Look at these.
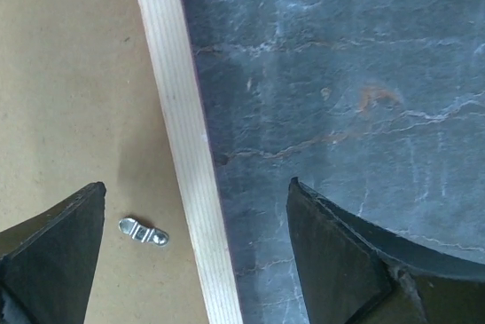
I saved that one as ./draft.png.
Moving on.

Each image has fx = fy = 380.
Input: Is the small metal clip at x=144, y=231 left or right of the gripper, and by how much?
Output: Approximately 0.024 metres left.
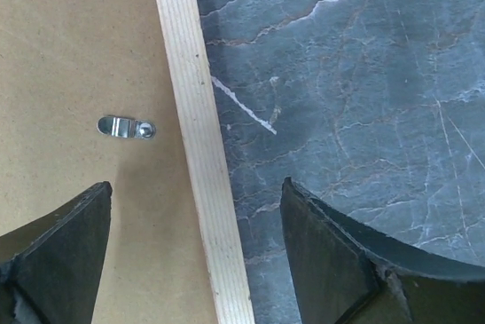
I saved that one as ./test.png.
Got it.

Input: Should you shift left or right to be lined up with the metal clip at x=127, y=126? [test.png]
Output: For the metal clip at x=127, y=126, it's left.
